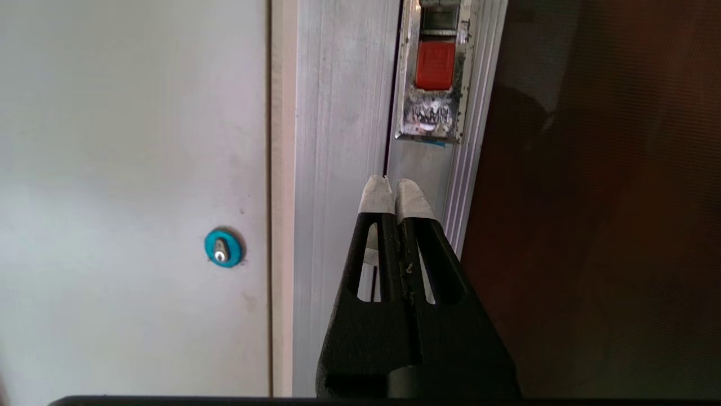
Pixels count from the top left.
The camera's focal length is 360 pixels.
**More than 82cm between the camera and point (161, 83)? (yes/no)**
No

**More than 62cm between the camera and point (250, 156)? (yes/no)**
No

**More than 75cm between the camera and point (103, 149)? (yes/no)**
No

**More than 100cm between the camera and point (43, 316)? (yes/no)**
No

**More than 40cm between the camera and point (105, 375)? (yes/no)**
Yes

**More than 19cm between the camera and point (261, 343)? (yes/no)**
Yes

